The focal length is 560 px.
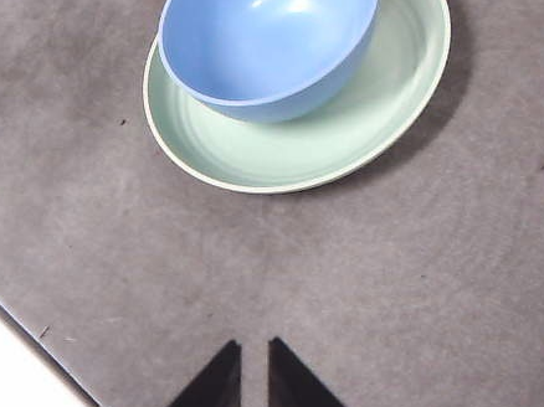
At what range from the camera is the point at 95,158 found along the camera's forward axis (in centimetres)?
40.5

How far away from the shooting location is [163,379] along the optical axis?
0.321 m

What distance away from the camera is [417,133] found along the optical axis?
340mm

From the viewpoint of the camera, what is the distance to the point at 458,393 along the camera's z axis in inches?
10.88

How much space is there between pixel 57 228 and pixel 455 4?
1.001 feet

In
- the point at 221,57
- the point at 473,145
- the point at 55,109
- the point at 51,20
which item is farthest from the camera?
the point at 51,20

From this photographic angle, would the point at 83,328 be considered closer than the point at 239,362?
No

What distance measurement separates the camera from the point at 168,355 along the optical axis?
0.326 metres

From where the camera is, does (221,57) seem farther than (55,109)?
No

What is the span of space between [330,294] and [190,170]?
11.4cm

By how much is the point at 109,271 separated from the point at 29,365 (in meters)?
0.077

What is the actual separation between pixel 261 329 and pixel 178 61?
172 millimetres

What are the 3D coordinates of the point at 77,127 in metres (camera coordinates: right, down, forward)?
(-0.147, -0.058, 0.422)

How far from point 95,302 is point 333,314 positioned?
15.5cm

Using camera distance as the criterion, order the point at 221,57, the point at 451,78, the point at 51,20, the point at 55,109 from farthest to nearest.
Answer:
the point at 51,20 → the point at 55,109 → the point at 221,57 → the point at 451,78

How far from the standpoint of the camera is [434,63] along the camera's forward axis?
1.092 feet

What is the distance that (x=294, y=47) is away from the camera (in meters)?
0.379

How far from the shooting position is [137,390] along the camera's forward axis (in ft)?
1.060

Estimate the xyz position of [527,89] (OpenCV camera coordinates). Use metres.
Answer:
(0.147, -0.065, 0.332)

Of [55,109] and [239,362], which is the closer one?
[239,362]

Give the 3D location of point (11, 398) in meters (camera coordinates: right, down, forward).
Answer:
(-0.162, 0.122, 0.342)

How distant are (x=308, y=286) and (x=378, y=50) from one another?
16.1cm

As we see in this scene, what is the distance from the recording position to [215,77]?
370mm
